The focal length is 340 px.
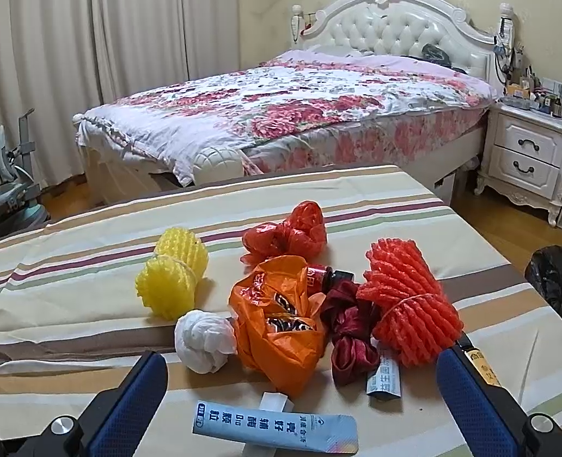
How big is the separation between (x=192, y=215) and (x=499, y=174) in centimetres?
177.9

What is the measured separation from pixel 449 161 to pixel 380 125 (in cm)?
64.6

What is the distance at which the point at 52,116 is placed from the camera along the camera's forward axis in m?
2.116

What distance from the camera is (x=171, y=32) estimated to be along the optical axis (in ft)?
8.193

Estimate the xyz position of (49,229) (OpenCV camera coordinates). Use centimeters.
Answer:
(-34.7, -0.7, 41.3)

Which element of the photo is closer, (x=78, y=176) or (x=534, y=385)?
(x=534, y=385)

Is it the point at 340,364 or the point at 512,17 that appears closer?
the point at 340,364

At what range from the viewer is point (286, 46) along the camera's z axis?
290.8cm

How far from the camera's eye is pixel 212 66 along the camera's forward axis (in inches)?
115.08

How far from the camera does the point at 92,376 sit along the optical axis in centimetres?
20.2

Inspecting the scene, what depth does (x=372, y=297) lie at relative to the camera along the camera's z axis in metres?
0.188

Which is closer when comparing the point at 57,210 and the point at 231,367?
the point at 231,367

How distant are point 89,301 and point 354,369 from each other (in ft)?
0.801

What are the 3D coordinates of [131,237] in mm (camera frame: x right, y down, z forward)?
(-176, 7, 366)

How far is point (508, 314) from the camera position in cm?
21.3

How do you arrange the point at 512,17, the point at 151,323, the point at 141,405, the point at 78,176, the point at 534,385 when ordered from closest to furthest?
the point at 141,405 < the point at 534,385 < the point at 151,323 < the point at 512,17 < the point at 78,176

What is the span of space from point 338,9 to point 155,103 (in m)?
1.937

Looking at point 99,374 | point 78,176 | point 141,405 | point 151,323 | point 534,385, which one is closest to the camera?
point 141,405

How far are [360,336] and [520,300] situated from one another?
0.154 metres

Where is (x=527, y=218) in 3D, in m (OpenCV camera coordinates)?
(1.354, -0.091, 1.485)

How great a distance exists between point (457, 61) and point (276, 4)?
1894mm

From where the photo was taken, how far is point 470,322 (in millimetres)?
214

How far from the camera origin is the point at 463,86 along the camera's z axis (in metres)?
1.333
